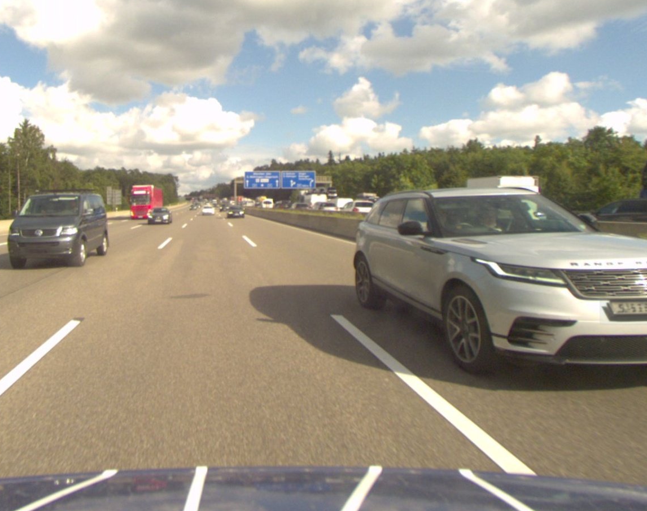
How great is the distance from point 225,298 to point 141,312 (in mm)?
1632

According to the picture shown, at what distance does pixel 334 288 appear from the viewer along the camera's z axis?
10.1 meters

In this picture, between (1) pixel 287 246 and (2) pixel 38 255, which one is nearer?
(2) pixel 38 255

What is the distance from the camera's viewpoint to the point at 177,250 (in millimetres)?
18198

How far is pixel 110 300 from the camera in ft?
28.5

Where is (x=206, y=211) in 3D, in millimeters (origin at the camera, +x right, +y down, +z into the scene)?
(-17932, -6483, 74285)

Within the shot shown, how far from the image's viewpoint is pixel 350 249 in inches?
322

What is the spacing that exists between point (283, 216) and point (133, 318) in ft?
117

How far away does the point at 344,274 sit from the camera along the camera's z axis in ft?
28.0

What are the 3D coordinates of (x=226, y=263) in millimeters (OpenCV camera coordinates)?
(-2794, 229, 14083)

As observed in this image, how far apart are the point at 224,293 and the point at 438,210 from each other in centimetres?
395

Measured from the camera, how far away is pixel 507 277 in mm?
6850

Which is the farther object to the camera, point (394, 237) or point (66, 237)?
point (66, 237)

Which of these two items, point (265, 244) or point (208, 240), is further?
point (208, 240)

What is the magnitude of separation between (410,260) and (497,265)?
3.16ft

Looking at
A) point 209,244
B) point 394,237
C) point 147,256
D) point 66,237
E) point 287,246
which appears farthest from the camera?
point 209,244

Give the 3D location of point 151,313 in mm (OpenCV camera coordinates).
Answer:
(-2721, 922, 7718)

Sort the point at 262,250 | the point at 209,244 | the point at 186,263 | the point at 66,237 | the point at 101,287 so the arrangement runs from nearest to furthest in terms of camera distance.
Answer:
the point at 101,287 → the point at 66,237 → the point at 186,263 → the point at 262,250 → the point at 209,244

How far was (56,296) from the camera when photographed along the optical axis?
29.1ft

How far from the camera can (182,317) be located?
7.44m

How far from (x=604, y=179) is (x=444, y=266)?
50.5 meters

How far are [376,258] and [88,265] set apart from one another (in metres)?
9.64

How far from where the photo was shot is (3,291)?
9205 mm
